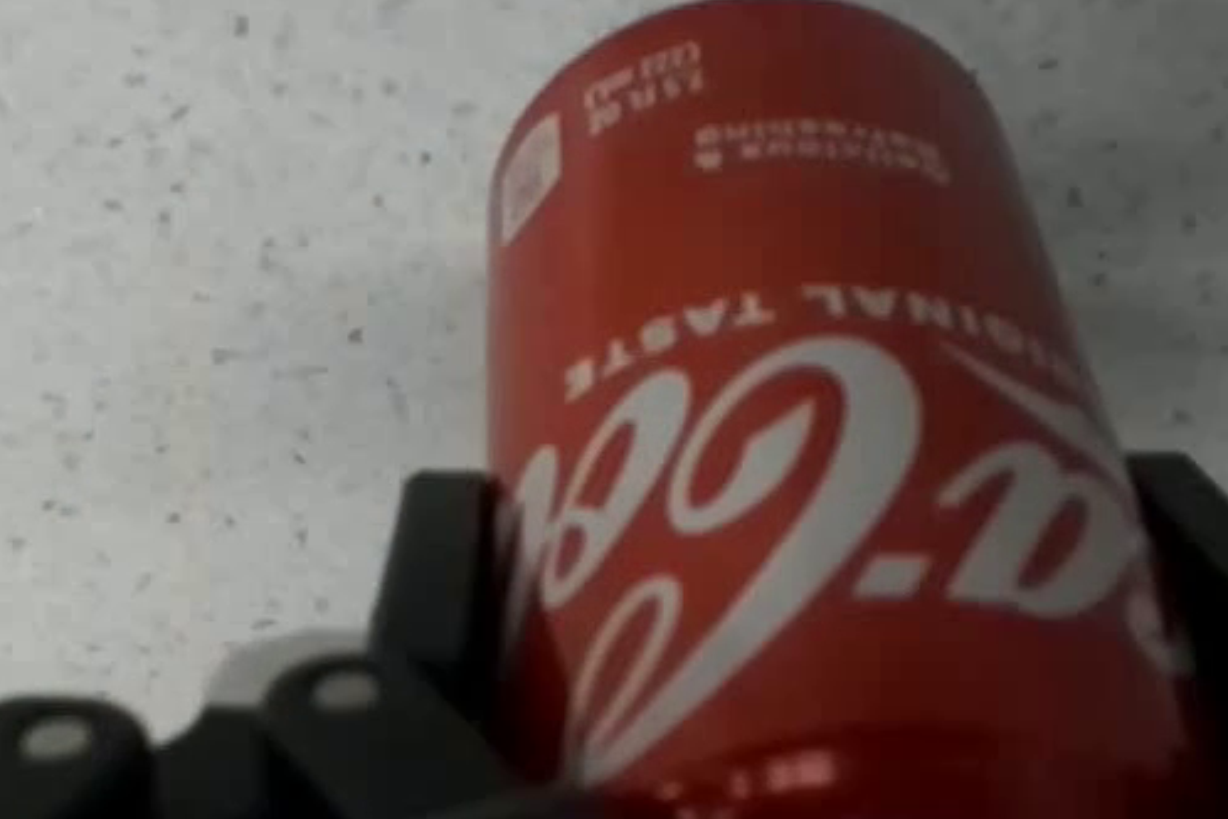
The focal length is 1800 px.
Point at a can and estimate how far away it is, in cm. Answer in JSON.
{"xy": [834, 622], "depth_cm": 12.5}
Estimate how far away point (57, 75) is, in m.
0.23
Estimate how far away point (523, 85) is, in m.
0.22
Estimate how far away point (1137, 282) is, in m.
0.24
